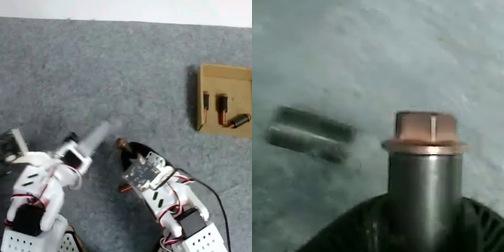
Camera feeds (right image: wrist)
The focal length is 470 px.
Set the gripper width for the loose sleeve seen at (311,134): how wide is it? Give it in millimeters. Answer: Best guess: 17 millimeters.
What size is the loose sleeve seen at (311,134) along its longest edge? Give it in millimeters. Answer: Best guess, 33 millimeters.
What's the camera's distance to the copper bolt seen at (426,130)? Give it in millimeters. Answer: Its depth is about 118 millimeters.
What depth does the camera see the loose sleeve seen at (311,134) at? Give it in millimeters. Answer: The loose sleeve seen at (311,134) sits about 199 millimeters away.
